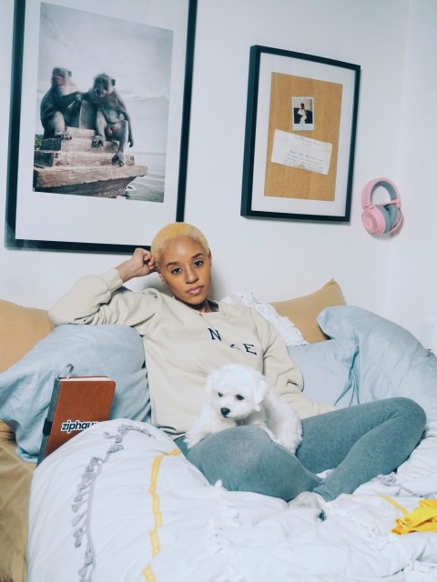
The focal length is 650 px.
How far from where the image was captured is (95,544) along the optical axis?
124cm

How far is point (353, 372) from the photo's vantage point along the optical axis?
2.29 m

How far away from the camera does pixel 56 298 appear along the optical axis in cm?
219

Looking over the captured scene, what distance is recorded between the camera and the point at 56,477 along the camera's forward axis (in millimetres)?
1485

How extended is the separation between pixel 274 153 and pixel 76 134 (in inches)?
31.4

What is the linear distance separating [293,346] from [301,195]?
69 centimetres

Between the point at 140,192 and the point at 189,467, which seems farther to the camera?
the point at 140,192

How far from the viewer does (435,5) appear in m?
2.70

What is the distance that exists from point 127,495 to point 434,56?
224 cm

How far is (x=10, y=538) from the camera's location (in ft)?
5.50

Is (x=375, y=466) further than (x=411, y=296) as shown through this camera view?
No

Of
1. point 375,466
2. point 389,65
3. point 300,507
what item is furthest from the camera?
point 389,65

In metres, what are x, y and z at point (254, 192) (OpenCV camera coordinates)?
(0.14, -0.38, 2.52)

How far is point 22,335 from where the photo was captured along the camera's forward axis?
192 centimetres

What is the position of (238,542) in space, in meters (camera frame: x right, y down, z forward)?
(0.03, 0.44, 1.15)

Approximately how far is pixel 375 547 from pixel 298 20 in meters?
2.05

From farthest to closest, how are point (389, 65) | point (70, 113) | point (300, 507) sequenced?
1. point (389, 65)
2. point (70, 113)
3. point (300, 507)

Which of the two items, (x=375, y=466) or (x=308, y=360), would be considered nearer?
(x=375, y=466)

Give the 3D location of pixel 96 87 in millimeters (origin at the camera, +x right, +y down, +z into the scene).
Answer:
(-404, -672, 2150)

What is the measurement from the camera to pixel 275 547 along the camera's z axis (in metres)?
1.12

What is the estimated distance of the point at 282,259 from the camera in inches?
104

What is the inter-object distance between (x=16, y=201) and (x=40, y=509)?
1.02 m

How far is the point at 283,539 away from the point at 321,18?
2.14 metres
